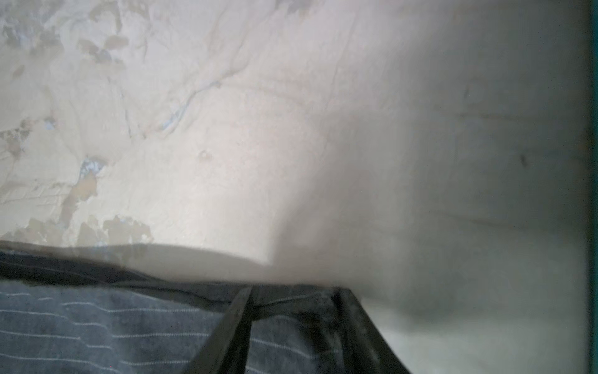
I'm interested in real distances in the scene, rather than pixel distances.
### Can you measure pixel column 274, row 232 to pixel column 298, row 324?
4.3 cm

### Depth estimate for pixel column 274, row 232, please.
11.4 cm

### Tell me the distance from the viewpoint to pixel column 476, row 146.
9.5 cm

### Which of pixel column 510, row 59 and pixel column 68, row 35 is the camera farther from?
Pixel column 68, row 35

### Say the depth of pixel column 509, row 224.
9.2 cm

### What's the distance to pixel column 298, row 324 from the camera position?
10.1 cm

